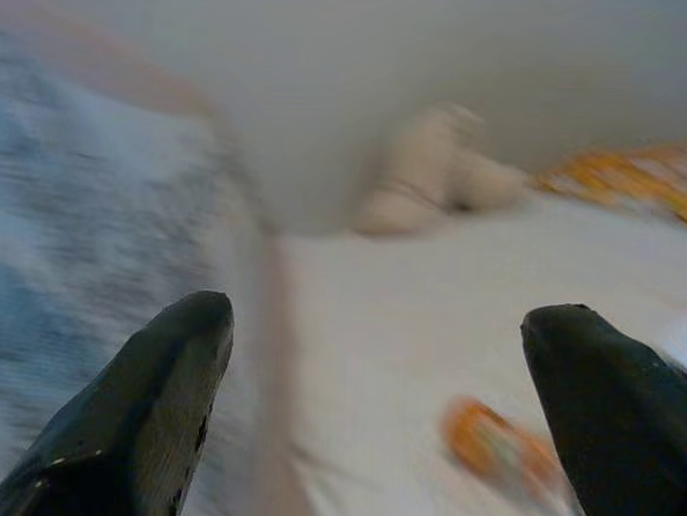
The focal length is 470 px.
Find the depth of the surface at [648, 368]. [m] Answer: Roughly 0.070 metres.
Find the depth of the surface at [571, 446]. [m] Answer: Roughly 0.082 metres.
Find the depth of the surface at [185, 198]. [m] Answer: Roughly 0.480 metres.
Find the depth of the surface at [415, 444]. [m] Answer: Roughly 0.481 metres.
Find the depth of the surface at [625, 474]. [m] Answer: Roughly 0.067 metres.
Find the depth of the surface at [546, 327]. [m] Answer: Roughly 0.092 metres.
